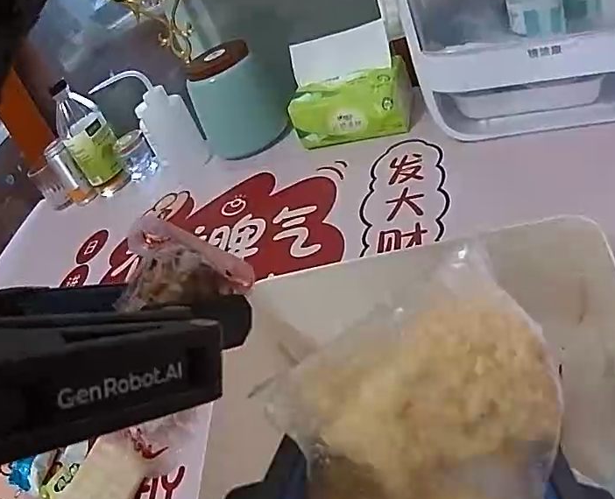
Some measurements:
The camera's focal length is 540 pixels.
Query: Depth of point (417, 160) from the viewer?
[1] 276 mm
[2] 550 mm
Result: 2
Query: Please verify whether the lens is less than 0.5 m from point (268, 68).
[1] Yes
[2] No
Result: 2
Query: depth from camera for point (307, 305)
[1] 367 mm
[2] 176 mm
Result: 1
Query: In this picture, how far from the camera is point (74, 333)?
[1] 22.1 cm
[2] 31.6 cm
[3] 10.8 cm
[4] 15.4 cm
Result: 3
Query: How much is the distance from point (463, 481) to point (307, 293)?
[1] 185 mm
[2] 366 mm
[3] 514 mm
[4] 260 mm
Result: 4
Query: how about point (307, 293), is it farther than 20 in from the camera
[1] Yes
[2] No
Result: 2
